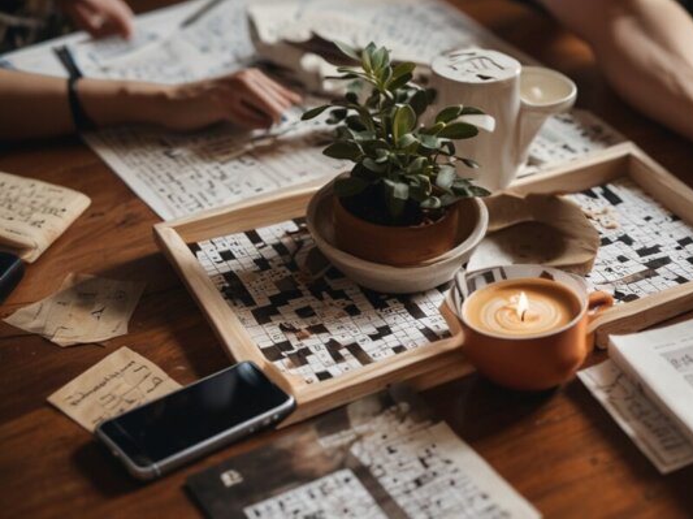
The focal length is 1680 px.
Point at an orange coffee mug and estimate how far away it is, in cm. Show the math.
Position in the image: (535, 346)
Edge pixels: (451, 325), (593, 332)
Apparent size = sqrt((593 - 451)^2 + (332 - 325)^2) = 142 px
Actual size ≈ 9.9 cm
Depth = focal length * actual size / apparent size = 1680 * 9.9 / 142 = 117.1 cm
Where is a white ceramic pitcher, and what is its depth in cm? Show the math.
Position in the image: (501, 106)
Edge pixels: (476, 48), (522, 165)
Apparent size = sqrt((522 - 476)^2 + (165 - 48)^2) = 126 px
Actual size ≈ 10.3 cm
Depth = focal length * actual size / apparent size = 1680 * 10.3 / 126 = 137.3 cm
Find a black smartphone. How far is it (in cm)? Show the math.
Position in the image: (195, 419)
Edge pixels: (112, 450), (281, 390)
Apparent size = sqrt((281 - 112)^2 + (450 - 390)^2) = 179 px
Actual size ≈ 12.4 cm
Depth = focal length * actual size / apparent size = 1680 * 12.4 / 179 = 116.4 cm
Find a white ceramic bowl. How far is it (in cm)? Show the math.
Position in the image: (384, 271)
Edge pixels: (311, 236), (464, 263)
Apparent size = sqrt((464 - 311)^2 + (263 - 236)^2) = 155 px
Actual size ≈ 11.8 cm
Depth = focal length * actual size / apparent size = 1680 * 11.8 / 155 = 127.9 cm
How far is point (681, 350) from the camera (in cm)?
121.0
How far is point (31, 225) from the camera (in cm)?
137.7
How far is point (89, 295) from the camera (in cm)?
130.9
